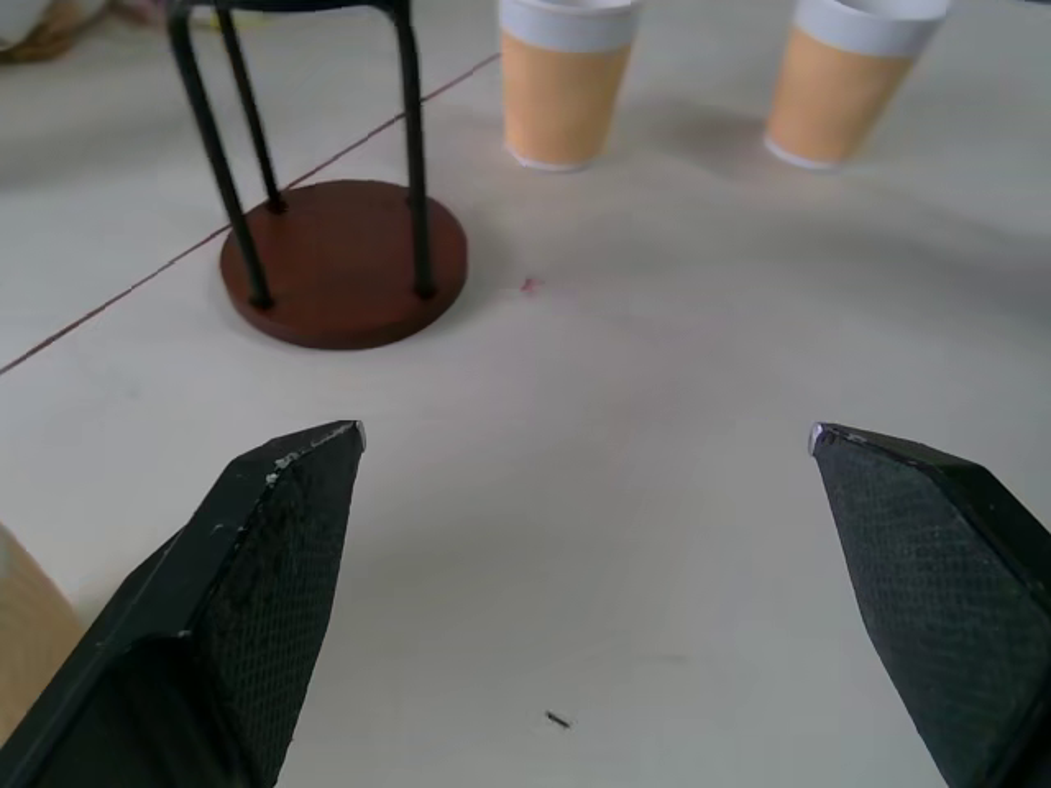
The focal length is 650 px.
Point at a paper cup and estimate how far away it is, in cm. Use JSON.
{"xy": [851, 50], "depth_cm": 31.4}
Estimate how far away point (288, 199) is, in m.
0.298
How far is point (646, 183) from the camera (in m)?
0.342
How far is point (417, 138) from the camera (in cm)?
22.1
